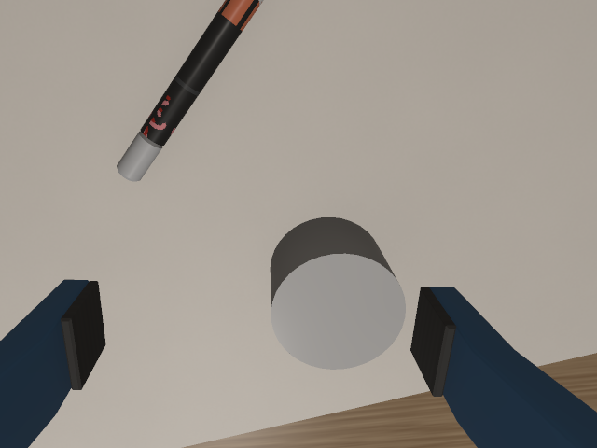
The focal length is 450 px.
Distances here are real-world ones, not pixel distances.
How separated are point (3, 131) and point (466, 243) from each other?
0.479 feet

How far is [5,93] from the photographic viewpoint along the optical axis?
0.405 ft

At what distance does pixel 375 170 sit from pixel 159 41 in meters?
0.072

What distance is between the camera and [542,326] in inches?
6.44

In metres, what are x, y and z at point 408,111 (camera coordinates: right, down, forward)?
(0.031, -0.032, 0.134)

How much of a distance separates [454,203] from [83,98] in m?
0.115

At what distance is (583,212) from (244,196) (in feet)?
0.346

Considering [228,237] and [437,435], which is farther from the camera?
[437,435]

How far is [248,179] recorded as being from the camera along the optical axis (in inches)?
5.42

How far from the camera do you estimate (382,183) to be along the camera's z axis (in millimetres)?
141

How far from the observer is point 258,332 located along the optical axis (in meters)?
0.158

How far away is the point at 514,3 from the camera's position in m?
0.125

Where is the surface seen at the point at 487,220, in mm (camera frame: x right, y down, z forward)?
(59, -1, 148)

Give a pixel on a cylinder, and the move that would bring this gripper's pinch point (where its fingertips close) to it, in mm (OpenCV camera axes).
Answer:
(334, 295), offset (19, -4, 9)

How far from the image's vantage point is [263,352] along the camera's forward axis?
16.1cm

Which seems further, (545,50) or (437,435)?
(437,435)

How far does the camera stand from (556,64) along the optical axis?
0.433 feet
